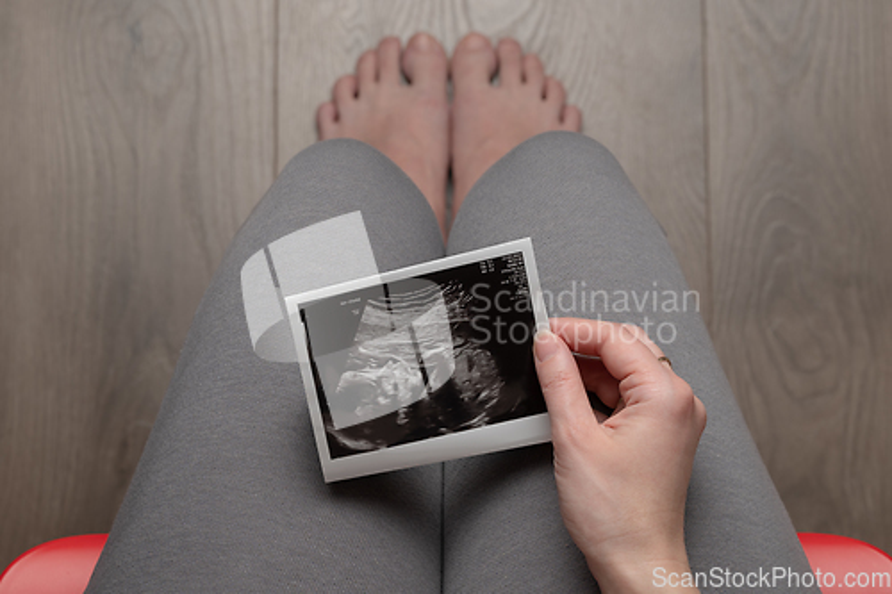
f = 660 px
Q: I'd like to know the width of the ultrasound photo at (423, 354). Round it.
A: ~4 in
